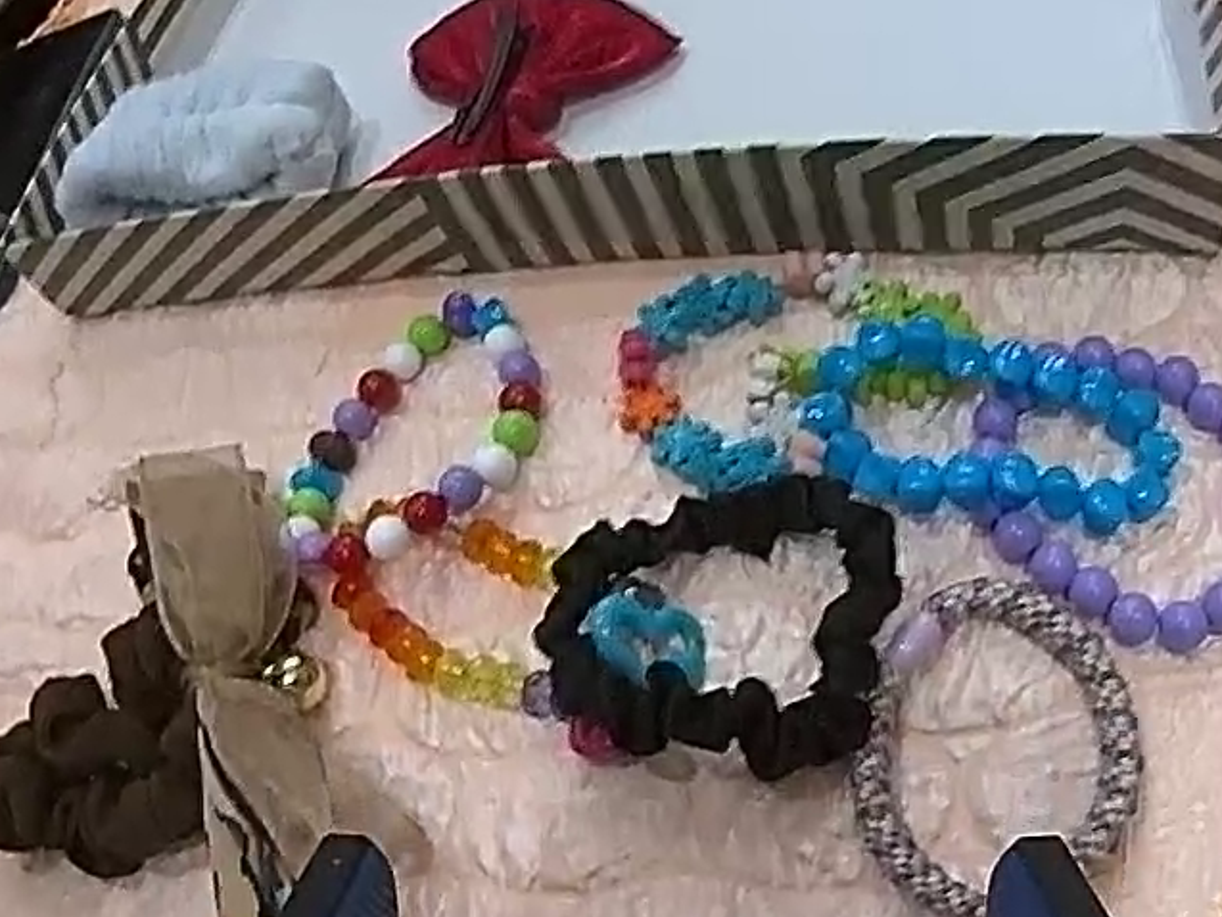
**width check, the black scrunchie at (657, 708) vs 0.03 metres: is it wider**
yes

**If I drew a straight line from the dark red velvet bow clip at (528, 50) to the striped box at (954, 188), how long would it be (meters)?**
approximately 0.13 metres

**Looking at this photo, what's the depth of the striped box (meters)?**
approximately 0.23 metres

